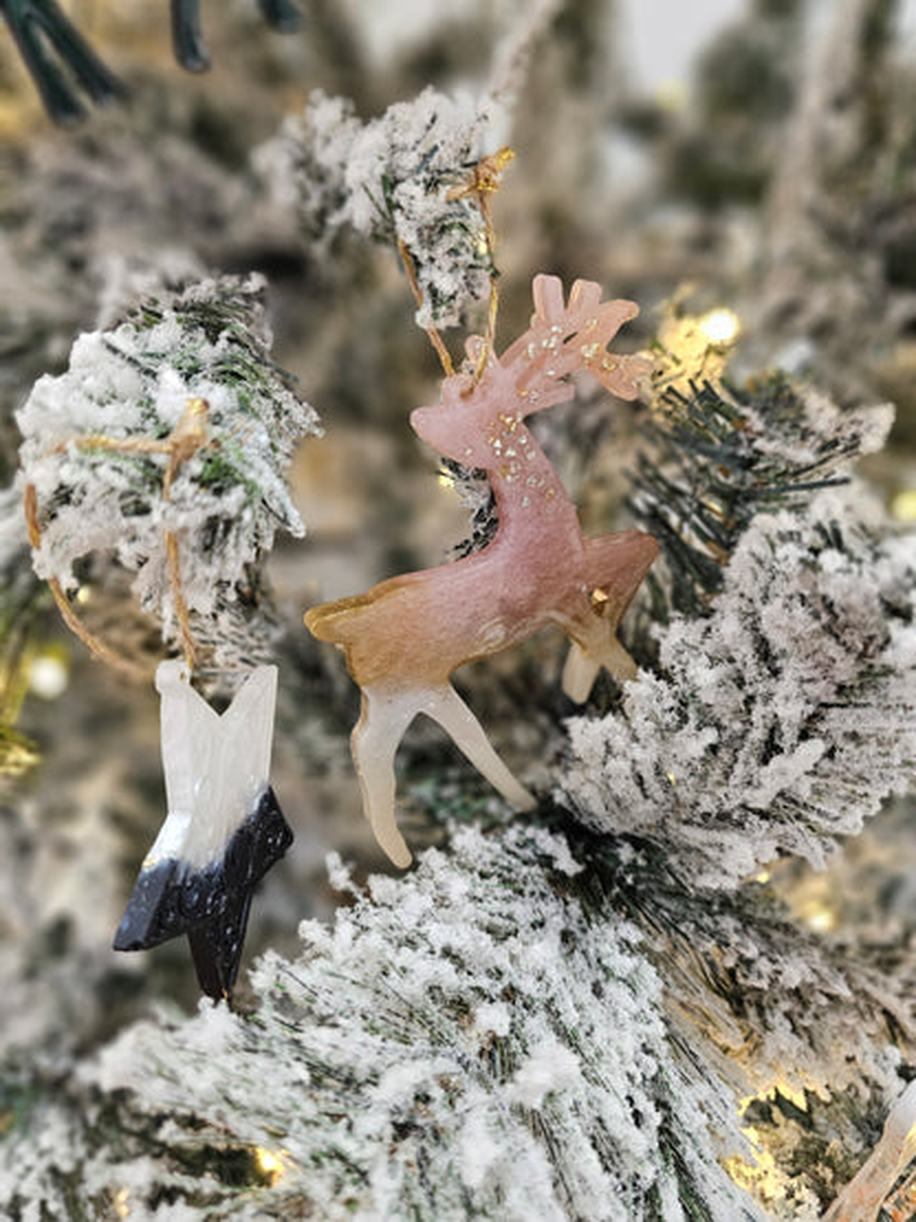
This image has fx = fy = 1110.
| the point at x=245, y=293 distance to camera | 150 millimeters |
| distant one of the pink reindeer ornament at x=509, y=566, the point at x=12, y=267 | the point at x=12, y=267 |
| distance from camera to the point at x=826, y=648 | 128 millimeters |
